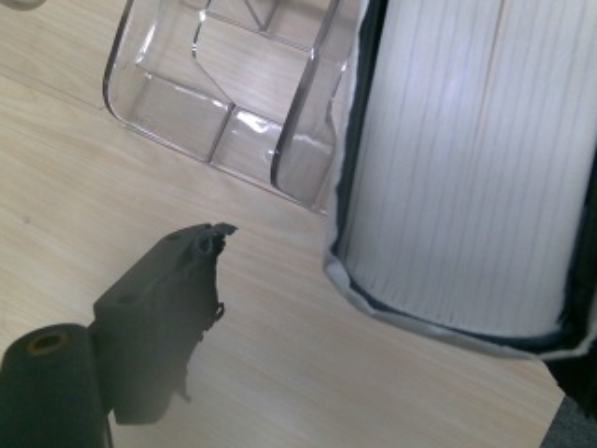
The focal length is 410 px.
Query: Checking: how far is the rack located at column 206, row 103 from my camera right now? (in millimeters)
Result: 296 mm
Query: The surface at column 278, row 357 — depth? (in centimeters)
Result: 28.1 cm
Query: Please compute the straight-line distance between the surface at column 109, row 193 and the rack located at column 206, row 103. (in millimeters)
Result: 99 mm
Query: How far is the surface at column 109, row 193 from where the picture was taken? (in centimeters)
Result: 31.0 cm
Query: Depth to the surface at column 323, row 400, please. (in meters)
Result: 0.274 m
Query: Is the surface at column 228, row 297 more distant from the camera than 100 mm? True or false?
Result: True
